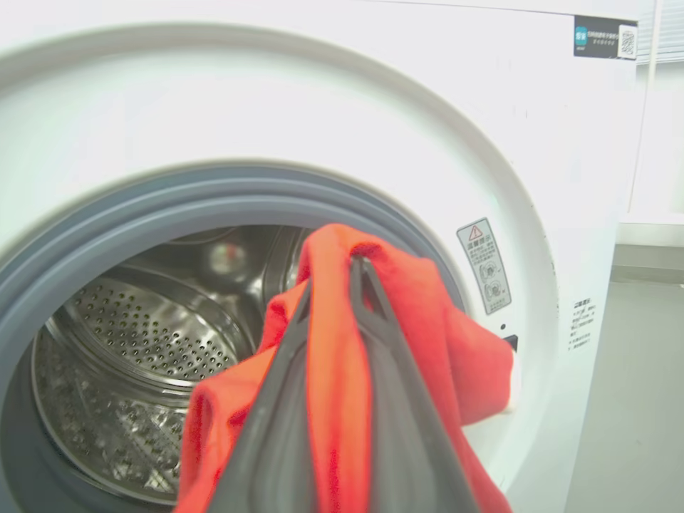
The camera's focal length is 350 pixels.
Q: Depth of the point at (322, 23) from the viewer? Measure in millimetres. Format: JSON
A: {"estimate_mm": 168}
Q: Estimate how far from the lens the steel drum at (131, 355) is. Measure in millimetres. Format: JSON
A: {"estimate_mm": 593}
Q: Which object lies further away from the lens, the point at (77, 266) or the point at (565, 50)? Format: JSON
A: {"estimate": "point at (565, 50)"}
